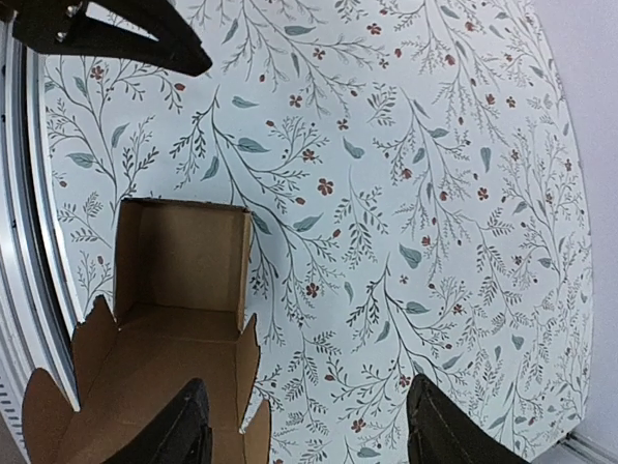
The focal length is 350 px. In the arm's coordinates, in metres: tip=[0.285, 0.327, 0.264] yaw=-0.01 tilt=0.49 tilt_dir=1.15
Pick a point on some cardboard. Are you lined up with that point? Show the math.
Cardboard: pixel (176, 331)
Going straight down, the gripper lands at: (252, 273)
Gap right in the image ≈ -0.071 m
Gap up in the image ≈ -0.043 m
Image right, in the arm's axes = (cos(yaw), sin(yaw)) = (cos(-0.01), sin(-0.01)) = (1.000, -0.010)
Image up, in the arm's axes = (-sin(yaw), cos(yaw)) = (0.010, 1.000)
Move = gap right × image right + gap up × image up = -0.071 × (1.000, -0.010) + (-0.043) × (0.010, 1.000) = (-0.071, -0.042) m
New position = tip + move = (0.285, 0.327) + (-0.071, -0.042) = (0.214, 0.285) m
Length of the move = √((-0.071)² + (-0.042)²) = 0.082 m
Lined up (within 0.02 m)? 0.082 ≥ 0.02, so no
